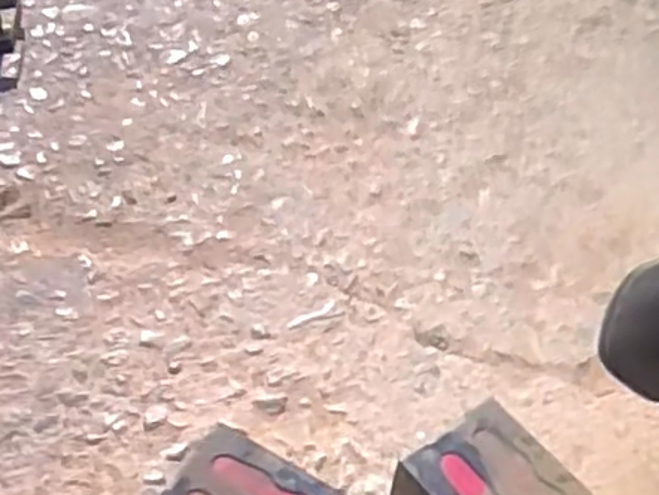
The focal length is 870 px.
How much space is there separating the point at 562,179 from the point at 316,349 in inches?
14.85

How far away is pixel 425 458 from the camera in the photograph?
2.242ft

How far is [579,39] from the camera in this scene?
1234 mm

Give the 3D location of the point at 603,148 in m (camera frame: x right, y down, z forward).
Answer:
(0.316, -0.114, 1.074)

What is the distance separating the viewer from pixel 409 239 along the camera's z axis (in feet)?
3.185

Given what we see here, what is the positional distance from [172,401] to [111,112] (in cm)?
44.7

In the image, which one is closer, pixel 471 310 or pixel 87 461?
pixel 87 461

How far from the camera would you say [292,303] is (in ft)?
2.955

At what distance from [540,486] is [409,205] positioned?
0.412 metres

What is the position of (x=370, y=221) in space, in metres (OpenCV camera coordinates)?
(0.044, -0.028, 0.985)

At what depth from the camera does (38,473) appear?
0.751 meters

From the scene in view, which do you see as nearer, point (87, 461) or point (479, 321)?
point (87, 461)

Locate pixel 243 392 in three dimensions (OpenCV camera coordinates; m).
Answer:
(-0.083, 0.140, 0.830)

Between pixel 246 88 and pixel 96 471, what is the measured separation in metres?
0.555

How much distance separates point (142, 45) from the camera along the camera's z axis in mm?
1166

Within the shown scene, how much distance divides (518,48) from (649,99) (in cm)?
18.1

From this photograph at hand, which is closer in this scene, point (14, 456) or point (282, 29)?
point (14, 456)

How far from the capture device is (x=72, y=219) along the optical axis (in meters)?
0.956

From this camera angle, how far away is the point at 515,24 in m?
1.240

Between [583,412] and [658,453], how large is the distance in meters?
0.071

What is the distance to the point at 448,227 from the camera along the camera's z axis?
99.1 cm

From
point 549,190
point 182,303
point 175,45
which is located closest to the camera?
point 182,303

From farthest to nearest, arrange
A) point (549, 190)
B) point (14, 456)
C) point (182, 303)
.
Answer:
point (549, 190)
point (182, 303)
point (14, 456)
